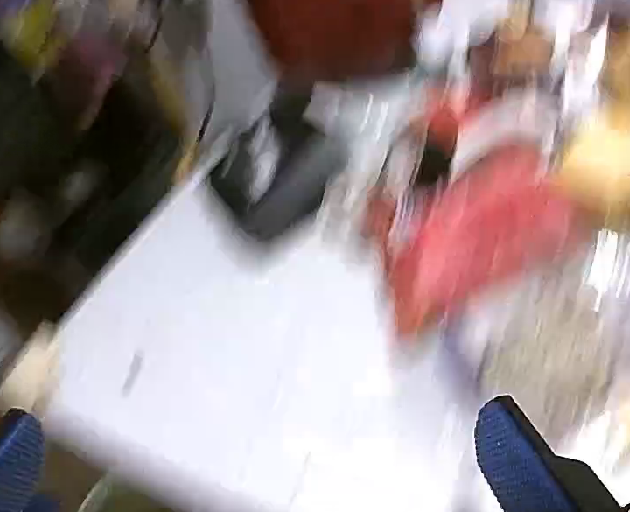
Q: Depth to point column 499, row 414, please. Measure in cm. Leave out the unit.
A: 10.8
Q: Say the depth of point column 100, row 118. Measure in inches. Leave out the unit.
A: 34.7
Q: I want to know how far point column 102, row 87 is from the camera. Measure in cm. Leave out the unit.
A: 69.3
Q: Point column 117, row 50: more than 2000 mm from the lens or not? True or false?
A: False.
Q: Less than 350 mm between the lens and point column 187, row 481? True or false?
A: True.
